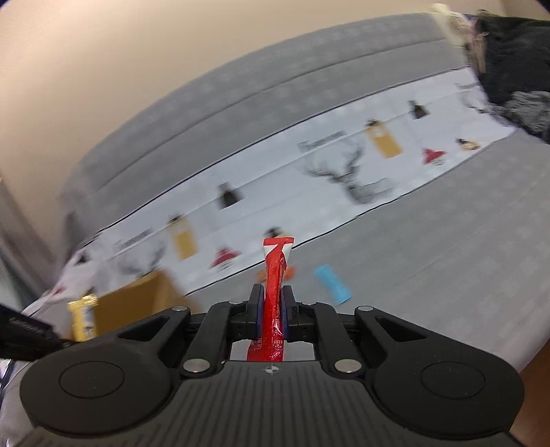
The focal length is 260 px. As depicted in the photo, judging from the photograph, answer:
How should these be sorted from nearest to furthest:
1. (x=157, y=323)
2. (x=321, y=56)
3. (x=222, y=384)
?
(x=222, y=384) < (x=157, y=323) < (x=321, y=56)

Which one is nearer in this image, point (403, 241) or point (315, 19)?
point (403, 241)

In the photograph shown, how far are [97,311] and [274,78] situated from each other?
29.62 inches

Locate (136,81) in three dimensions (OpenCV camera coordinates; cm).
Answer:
(-45.7, -49.6, 66.6)

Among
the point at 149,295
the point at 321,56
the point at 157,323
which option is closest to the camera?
the point at 157,323

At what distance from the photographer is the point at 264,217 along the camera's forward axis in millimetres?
642

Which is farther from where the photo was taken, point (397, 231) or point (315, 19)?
point (315, 19)

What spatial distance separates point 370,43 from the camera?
60.0 centimetres

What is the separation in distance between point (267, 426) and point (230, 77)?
29.55 inches

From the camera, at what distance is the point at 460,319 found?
0.270 m

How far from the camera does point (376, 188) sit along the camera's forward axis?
583 mm

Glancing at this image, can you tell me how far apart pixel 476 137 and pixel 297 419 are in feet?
2.736

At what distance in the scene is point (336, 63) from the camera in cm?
61.5

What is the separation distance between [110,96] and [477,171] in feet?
3.687

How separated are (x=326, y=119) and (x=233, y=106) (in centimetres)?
25.4

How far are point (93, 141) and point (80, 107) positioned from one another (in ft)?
0.480

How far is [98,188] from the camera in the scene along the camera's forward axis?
664 millimetres

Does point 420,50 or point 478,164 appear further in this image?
point 420,50

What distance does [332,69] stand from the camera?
618 millimetres

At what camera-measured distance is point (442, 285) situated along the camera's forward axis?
32.7 cm

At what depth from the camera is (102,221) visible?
2.191 ft

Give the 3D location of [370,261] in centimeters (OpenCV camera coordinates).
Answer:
(17.3, 5.6, 43.7)

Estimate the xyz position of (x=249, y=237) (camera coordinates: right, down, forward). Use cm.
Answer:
(-6.0, 1.7, 63.5)
